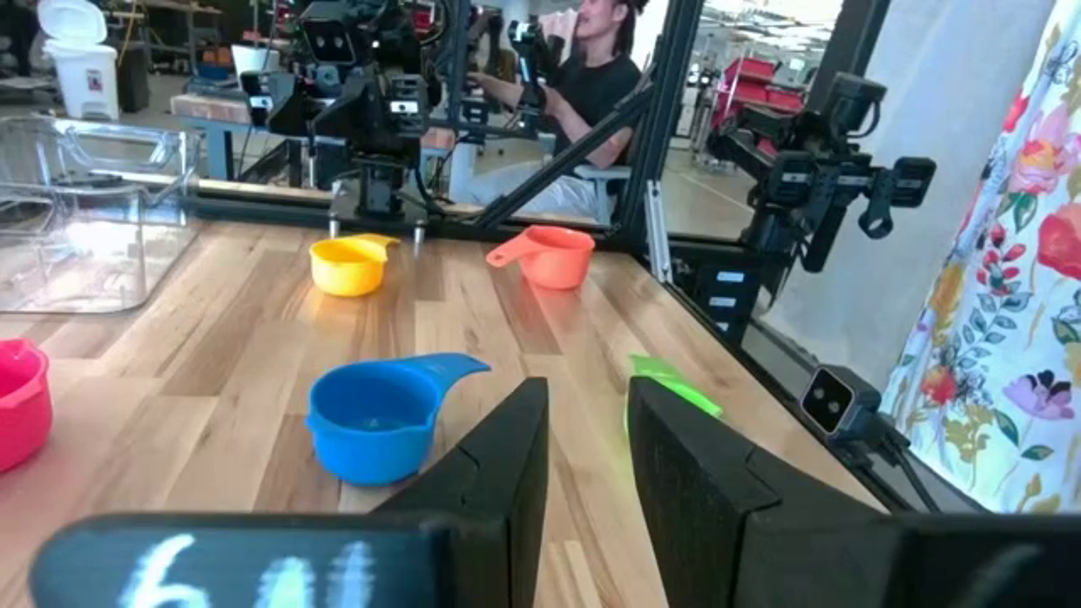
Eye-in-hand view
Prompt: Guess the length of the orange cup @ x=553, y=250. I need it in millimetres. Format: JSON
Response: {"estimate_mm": 110}

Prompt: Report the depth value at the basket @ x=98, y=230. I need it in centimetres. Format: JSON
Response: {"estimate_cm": 58.3}

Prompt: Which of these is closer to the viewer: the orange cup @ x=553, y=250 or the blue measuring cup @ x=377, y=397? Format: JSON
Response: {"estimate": "blue measuring cup"}

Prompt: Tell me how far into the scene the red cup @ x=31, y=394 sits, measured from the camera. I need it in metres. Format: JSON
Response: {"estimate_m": 0.282}

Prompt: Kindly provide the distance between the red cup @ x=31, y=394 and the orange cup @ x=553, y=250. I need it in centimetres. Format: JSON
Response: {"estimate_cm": 45.9}

